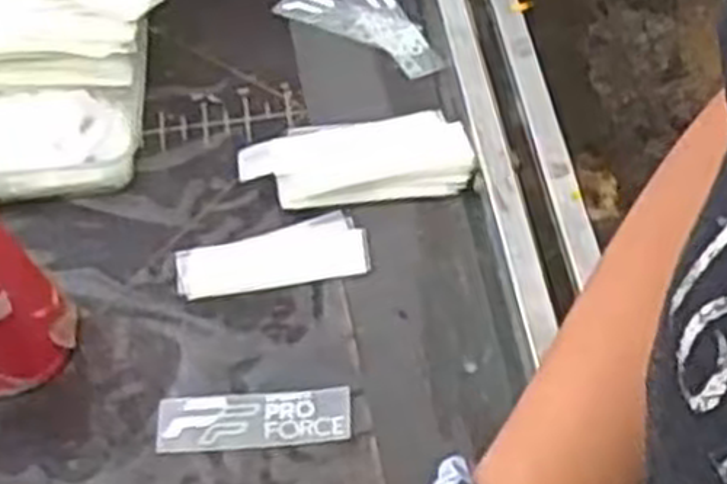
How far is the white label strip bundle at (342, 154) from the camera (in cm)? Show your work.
Opposite edges: (242, 180), (472, 146)
Actual size ≈ 13.3 cm
Apparent size = √((472 − 242)² + (180 − 146)²) = 232 px
Focal length ≈ 1110 px
Distance = focal length × actual size ÷ apparent size = 1110 × 13.3 ÷ 232 = 63.6 cm
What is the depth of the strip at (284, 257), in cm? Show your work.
Opposite edges: (175, 273), (366, 241)
Actual size ≈ 10.5 cm
Apparent size = √((366 − 175)² + (273 − 241)²) = 194 px
Distance = focal length × actual size ÷ apparent size = 1110 × 10.5 ÷ 194 = 60.1 cm
